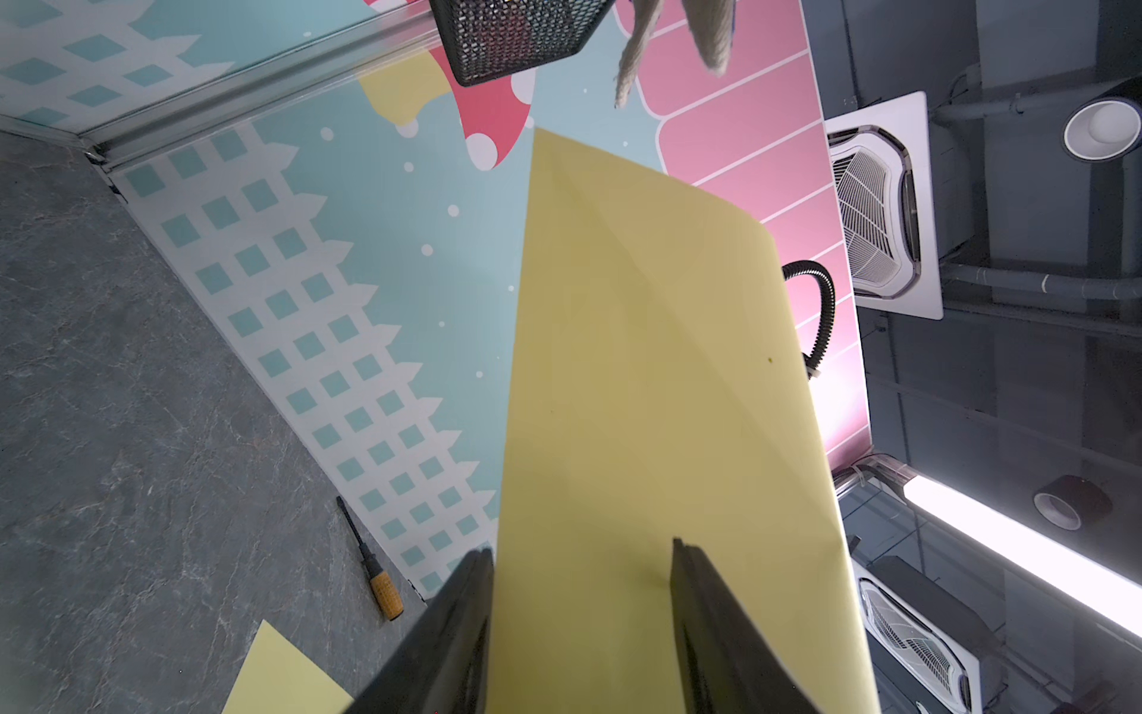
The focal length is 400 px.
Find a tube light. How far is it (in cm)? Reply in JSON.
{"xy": [1017, 541], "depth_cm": 66.2}
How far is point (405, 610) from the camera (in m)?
0.558
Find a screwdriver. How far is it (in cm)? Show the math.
Position in the image: (382, 586)
Edges: (341, 497), (396, 617)
Size in the image = sqrt((396 - 341)**2 + (617 - 497)**2) = 132 px
True size ~ 15.9 cm
Depth = focal length * true size / size in the image = 400 * 15.9 / 132 = 48.2 cm
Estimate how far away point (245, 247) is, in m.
0.512
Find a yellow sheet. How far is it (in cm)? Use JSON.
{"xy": [664, 440], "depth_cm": 11.1}
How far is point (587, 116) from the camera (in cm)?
58.5
